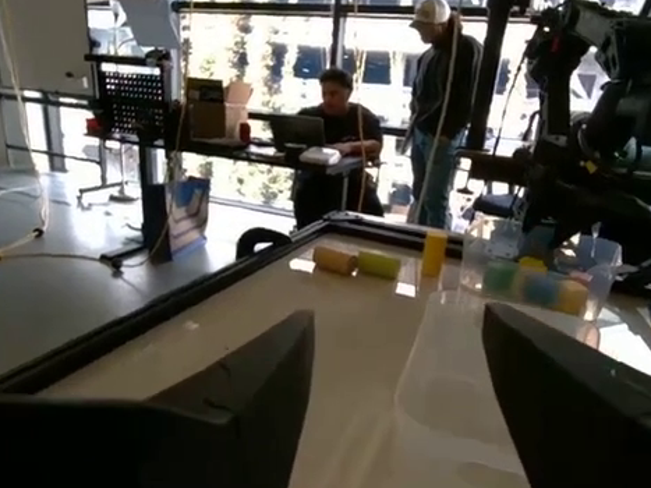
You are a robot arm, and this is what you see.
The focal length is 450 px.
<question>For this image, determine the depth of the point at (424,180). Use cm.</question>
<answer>Roughly 280.3 centimetres</answer>
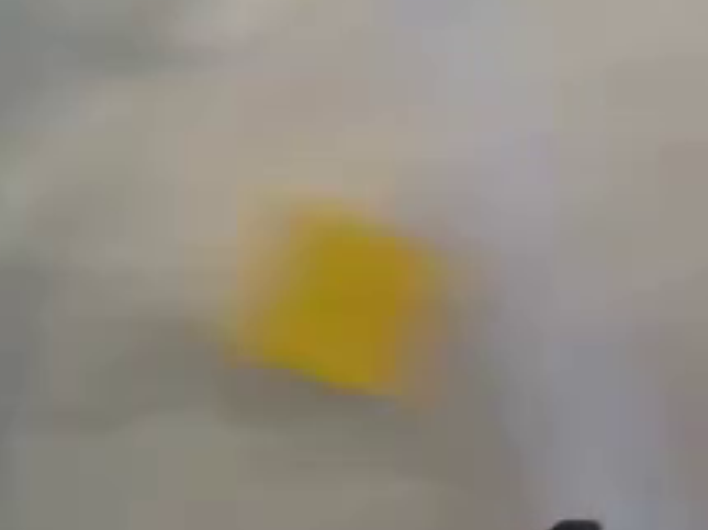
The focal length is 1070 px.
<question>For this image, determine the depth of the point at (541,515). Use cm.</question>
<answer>Roughly 22.3 centimetres</answer>
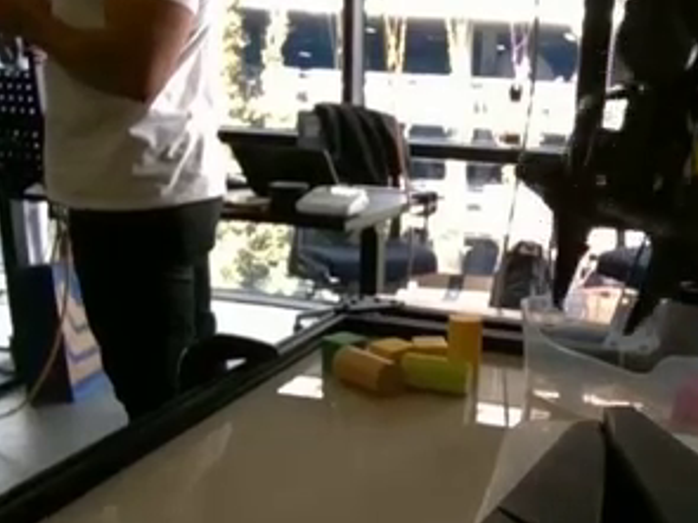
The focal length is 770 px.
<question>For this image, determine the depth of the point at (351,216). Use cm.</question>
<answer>Roughly 207.0 centimetres</answer>
